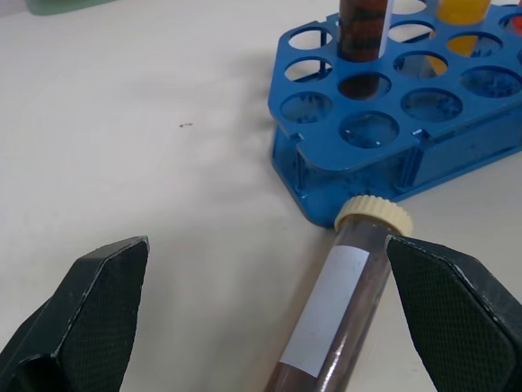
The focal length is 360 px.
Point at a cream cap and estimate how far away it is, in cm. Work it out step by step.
Location: (375, 207)
Edge pixels: (340, 212), (410, 217)
Span in pixels = √((410 - 340)² + (217 - 212)²) = 70 px
Real span ≈ 3.0 cm
Depth = focal length × real span / span in pixels = 360 × 3.0 / 70 = 15.4 cm
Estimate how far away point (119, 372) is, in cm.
7.7
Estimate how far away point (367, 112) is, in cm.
17.8
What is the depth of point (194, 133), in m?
0.25
